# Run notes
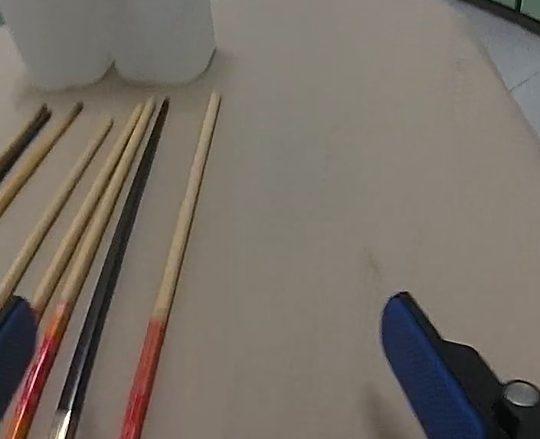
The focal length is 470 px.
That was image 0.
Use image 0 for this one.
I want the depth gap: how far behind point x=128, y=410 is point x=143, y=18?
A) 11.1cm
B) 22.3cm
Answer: A)
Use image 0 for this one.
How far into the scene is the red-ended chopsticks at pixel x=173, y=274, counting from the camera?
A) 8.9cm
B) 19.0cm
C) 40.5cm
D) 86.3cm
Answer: B)
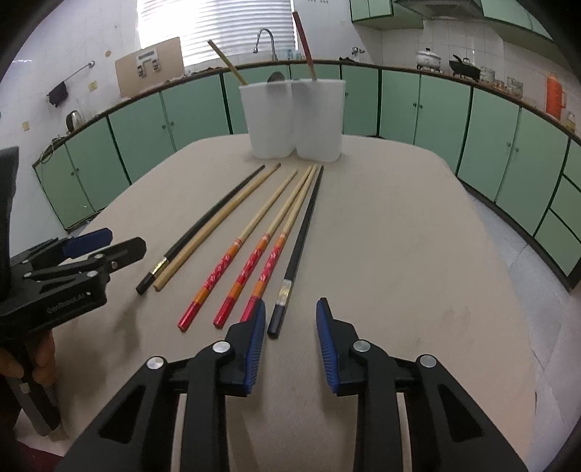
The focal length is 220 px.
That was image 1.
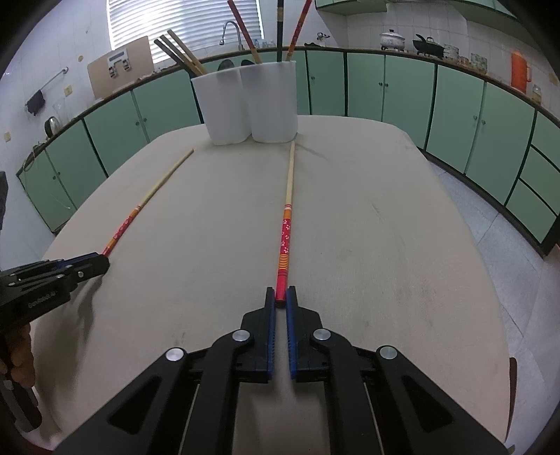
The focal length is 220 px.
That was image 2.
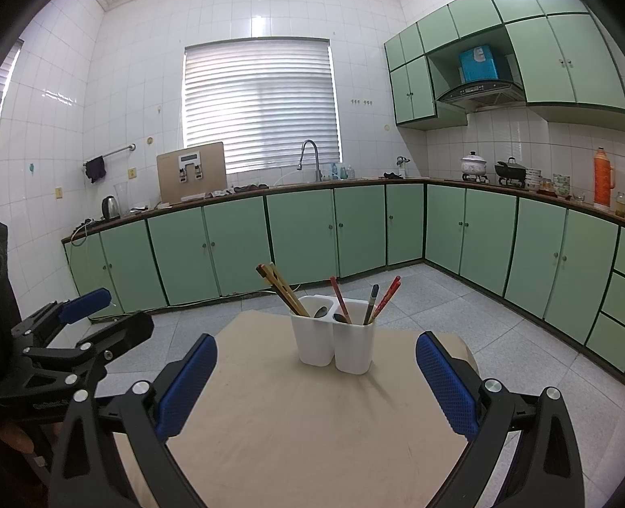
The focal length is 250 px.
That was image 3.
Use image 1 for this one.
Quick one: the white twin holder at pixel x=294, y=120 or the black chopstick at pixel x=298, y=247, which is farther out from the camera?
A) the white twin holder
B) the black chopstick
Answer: A)
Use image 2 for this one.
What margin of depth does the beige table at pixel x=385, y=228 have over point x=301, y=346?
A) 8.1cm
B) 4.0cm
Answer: A)
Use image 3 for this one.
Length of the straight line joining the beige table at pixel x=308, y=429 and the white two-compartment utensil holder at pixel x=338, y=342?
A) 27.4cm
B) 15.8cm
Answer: B)
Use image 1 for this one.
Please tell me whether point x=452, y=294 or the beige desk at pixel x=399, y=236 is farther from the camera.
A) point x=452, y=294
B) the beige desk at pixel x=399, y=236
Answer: B)
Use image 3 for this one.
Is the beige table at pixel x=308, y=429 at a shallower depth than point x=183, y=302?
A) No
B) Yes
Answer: B)
